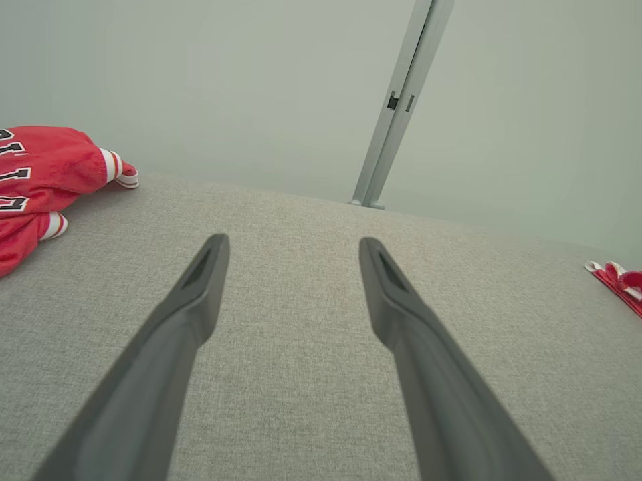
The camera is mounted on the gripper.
the spot at pixel (82, 381) depth from viewpoint	17 cm
3D dist the spot at pixel (434, 264) to the spot at pixel (259, 207)	21 cm
farther from camera (the spot at pixel (259, 207) vs the spot at pixel (77, 376))	the spot at pixel (259, 207)
